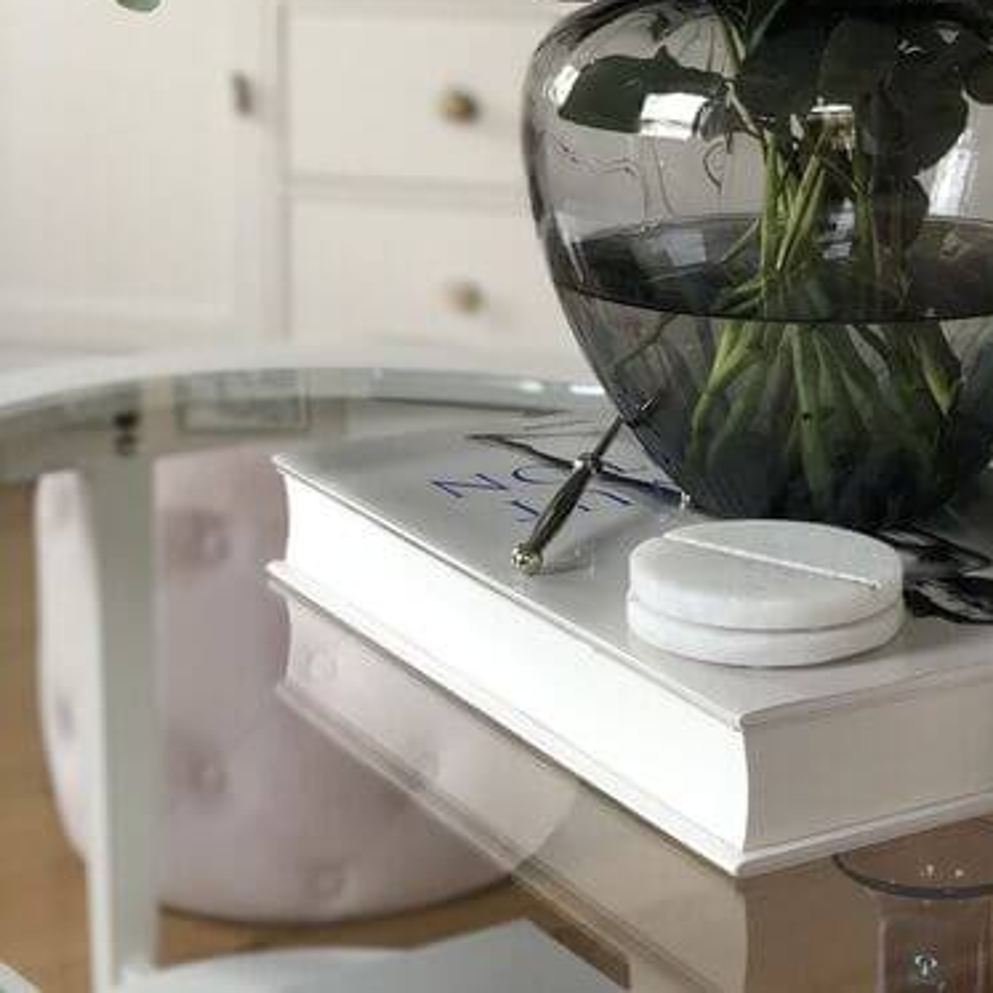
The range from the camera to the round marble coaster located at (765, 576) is 1.49 m.
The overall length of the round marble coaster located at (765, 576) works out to 0.10 m.
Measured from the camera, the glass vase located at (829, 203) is 1.59 m away.
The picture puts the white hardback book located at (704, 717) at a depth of 1.44 m.
